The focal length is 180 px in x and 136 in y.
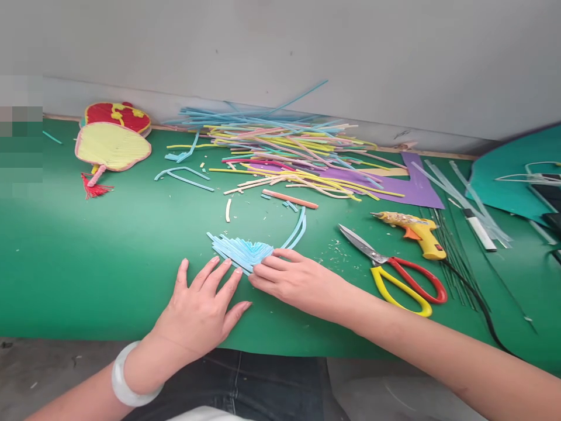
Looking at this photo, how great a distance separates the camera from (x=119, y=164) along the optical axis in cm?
32.7

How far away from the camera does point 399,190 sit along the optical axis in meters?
0.527

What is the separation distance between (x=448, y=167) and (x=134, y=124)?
2.726ft

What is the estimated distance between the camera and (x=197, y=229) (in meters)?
0.308

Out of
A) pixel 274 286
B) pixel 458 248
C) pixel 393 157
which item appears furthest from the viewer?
pixel 393 157

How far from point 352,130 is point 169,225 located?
594 mm

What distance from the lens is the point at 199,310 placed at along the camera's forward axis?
0.684 feet

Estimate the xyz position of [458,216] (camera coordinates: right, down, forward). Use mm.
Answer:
(379, 18, 532)

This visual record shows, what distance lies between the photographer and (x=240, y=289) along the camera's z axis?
27.2 centimetres

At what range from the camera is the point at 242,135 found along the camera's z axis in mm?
434

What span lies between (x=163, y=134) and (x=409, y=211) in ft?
2.109

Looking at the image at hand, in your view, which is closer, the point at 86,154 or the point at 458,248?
the point at 86,154

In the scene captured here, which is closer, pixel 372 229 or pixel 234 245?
pixel 234 245

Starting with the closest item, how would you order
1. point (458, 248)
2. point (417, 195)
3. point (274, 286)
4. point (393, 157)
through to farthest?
point (274, 286) < point (458, 248) < point (417, 195) < point (393, 157)

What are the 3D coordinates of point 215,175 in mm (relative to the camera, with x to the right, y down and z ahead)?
(-146, -105, 392)

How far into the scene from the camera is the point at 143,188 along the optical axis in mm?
324

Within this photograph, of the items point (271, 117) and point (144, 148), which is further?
point (271, 117)

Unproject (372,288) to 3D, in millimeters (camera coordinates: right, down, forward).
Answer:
(142, 172, 350)

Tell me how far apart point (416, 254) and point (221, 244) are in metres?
0.370

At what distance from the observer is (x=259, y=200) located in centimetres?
38.6

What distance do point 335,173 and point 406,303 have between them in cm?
35.4

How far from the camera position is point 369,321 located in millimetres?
224

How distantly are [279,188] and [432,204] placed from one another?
0.356m
